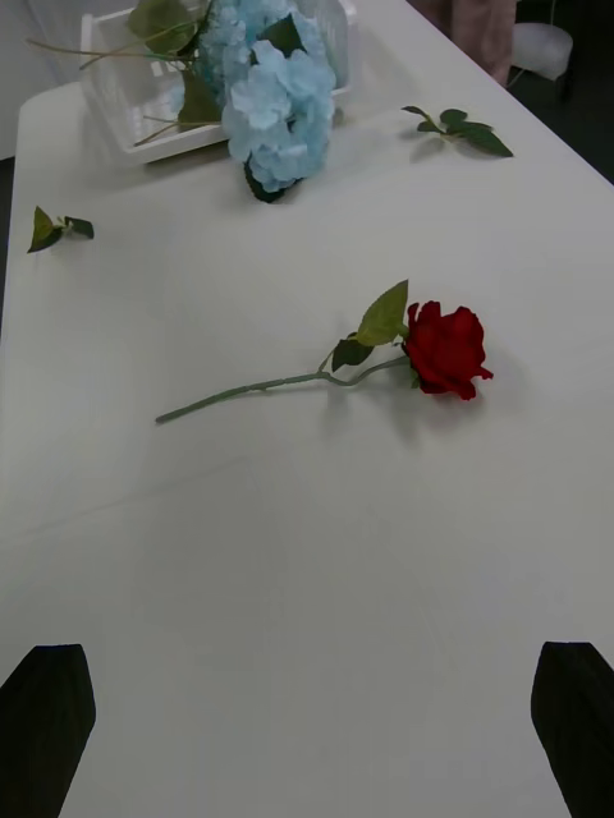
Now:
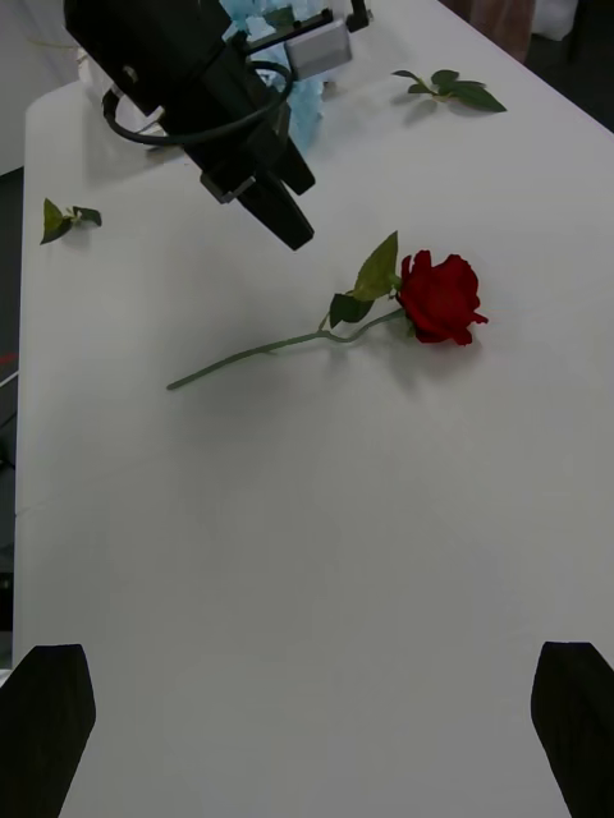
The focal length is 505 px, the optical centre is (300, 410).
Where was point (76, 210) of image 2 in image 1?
[67, 220]
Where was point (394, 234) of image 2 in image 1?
[404, 283]
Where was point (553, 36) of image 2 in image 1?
[547, 75]
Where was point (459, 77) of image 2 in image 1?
[467, 118]
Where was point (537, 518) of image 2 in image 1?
[538, 587]
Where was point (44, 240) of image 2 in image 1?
[31, 249]
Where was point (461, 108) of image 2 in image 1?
[468, 149]
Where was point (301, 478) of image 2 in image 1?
[295, 529]
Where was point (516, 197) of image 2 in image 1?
[522, 246]
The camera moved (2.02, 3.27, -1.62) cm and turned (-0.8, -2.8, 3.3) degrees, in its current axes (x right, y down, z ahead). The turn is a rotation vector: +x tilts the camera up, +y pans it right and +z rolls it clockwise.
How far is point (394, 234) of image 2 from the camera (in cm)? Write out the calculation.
In image 1: (404, 283)
Lens distortion: small
Without the rotation = (404, 283) rotated by (0.8, 2.8, -3.3) degrees = (423, 267)
Shift in y = 267 − 234 = 33 px
Pixels from centre = 267 − 410 = -143 px
Depth = (focal length × move down − pixels from centre × move ahead) ÷ shift = (505 × 3.27 − (-143) × (-1.62)) ÷ 33 = (1651.35 − 231.66) ÷ 33 = 1419.69 ÷ 33 = 43.0 cm
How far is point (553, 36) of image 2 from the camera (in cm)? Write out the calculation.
In image 1: (547, 75)
Lens distortion: too large to triangulate
Estimated depth ≈ 196.9 cm
